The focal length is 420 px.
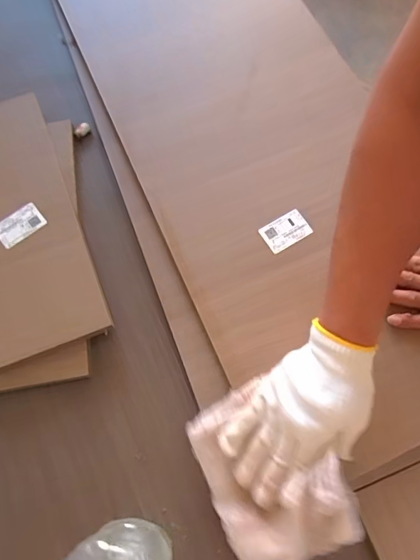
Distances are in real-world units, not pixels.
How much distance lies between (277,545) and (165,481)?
14.3 cm

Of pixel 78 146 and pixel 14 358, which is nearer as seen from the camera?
pixel 14 358

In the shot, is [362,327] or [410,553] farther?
[410,553]

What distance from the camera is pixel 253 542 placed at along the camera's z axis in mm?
400

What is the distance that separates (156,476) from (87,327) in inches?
7.51

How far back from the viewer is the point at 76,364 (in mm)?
506

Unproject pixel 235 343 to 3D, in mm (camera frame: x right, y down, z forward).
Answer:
(32, 76, 486)

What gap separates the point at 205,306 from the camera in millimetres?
499

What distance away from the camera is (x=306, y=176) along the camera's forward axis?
0.553 m

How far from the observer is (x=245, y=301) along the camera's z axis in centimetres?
50.3

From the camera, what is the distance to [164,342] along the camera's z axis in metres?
0.522

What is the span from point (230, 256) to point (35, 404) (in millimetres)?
299

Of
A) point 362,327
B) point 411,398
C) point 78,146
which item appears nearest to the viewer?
point 362,327

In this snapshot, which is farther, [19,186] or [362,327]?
[19,186]

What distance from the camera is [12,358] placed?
0.492m

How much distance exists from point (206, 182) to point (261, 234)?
0.104 metres

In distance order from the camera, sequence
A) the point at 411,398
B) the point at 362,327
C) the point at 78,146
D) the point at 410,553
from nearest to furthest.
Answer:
the point at 362,327
the point at 411,398
the point at 410,553
the point at 78,146

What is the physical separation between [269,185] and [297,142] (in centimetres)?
7.7

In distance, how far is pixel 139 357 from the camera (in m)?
0.518

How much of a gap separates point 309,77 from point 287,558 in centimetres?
60.4

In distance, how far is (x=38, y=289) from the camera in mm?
513

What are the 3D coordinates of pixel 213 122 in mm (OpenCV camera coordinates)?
(7, -217, 585)

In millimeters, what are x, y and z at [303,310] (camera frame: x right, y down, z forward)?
(114, 39, 495)
